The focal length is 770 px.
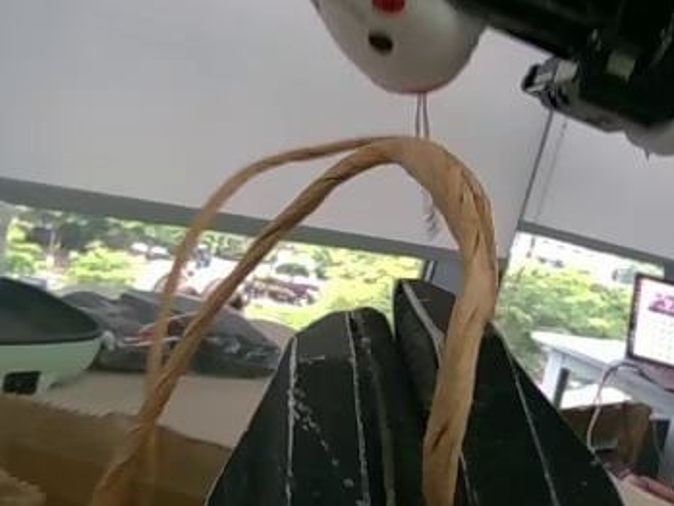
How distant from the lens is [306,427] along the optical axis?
64 mm

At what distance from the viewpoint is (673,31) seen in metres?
0.217

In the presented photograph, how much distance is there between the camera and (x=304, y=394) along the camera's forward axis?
0.222ft

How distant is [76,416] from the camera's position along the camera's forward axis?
0.565 ft

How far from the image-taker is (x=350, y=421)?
0.065 metres

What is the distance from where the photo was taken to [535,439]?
64 mm

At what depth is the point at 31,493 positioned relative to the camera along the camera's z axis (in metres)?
0.141

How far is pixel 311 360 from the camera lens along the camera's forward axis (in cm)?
7.3

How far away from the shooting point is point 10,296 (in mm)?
662

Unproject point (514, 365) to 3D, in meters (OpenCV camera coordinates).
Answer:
(0.016, 0.010, 0.071)
